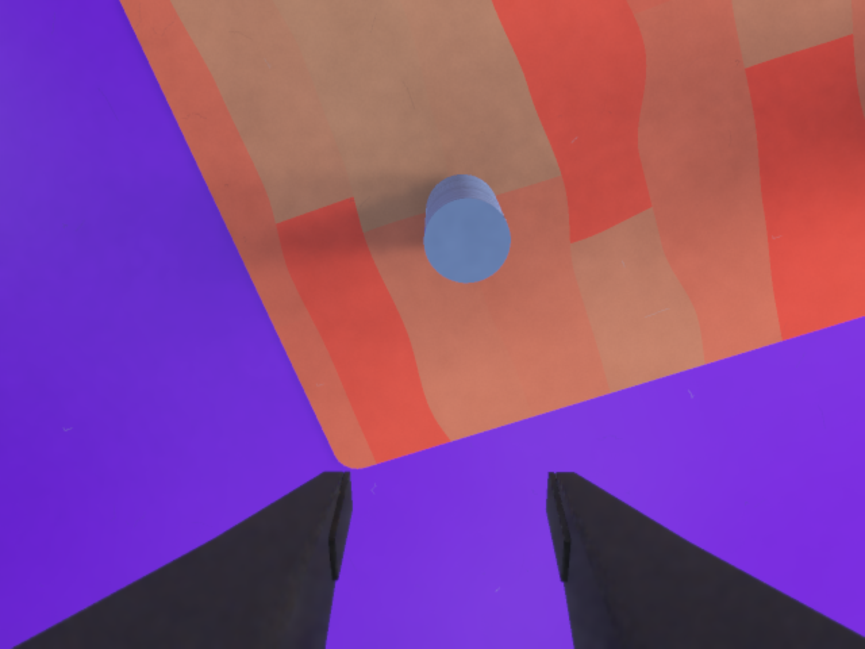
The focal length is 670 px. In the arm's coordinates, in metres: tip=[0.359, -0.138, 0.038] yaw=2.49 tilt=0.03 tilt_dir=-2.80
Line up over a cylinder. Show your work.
Cylinder: pixel (465, 230)
Spot straight below the gripper: (442, 270)
Offset right in the picture ≈ 0.006 m
Offset up in the picture ≈ 0.025 m
Picture right, in the arm's axes = (cos(yaw), sin(yaw)) = (cos(2.49), sin(2.49)) = (-0.795, 0.606)
Picture up, in the arm's axes = (-sin(yaw), cos(yaw)) = (-0.606, -0.795)
Move = offset right × picture right + offset up × picture up = 0.006 × (-0.795, 0.606) + 0.025 × (-0.606, -0.795) = (-0.020, -0.016) m
Target = tip + move = (0.359, -0.138) + (-0.020, -0.016) = (0.339, -0.154) m
Distance to move = √((-0.020)² + (-0.016)²) = 0.026 m
Lined up to begin with (within 0.02 m)? 0.026 ≥ 0.02, so no
